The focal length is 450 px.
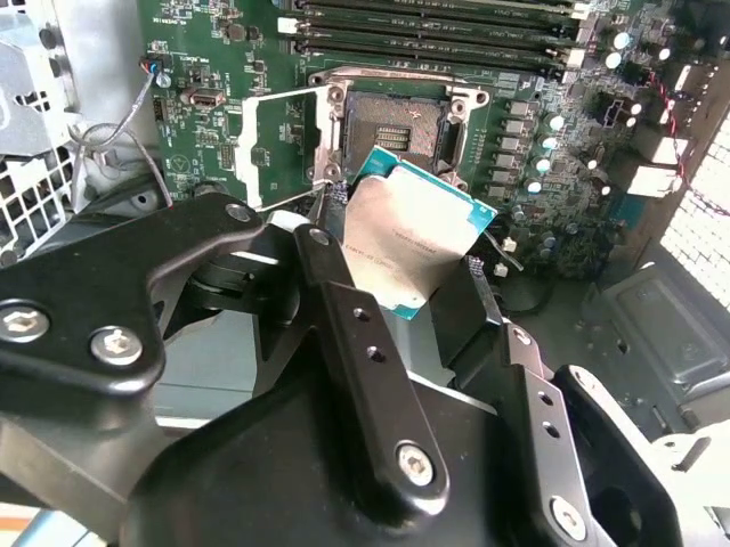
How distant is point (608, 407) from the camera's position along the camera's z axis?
106mm

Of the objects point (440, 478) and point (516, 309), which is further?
point (516, 309)

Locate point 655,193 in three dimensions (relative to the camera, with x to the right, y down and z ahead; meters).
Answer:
(0.168, -0.045, 0.258)

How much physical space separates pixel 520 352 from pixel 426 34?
0.628ft

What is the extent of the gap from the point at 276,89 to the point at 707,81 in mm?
233

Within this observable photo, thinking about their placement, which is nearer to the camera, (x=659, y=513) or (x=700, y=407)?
(x=659, y=513)

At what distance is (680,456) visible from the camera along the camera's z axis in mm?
204

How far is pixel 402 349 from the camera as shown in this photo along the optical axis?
0.854ft

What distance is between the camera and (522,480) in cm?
7.3

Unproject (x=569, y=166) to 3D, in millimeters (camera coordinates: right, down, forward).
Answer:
(129, -65, 281)

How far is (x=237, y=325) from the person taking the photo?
0.859 ft

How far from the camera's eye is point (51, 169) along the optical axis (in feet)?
0.900

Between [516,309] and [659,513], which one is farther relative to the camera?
[516,309]

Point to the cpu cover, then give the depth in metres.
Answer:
(278, 146), 0.278 metres

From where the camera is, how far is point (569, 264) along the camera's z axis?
32.2cm

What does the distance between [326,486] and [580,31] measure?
24.6 centimetres

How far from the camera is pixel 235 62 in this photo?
25.1 cm
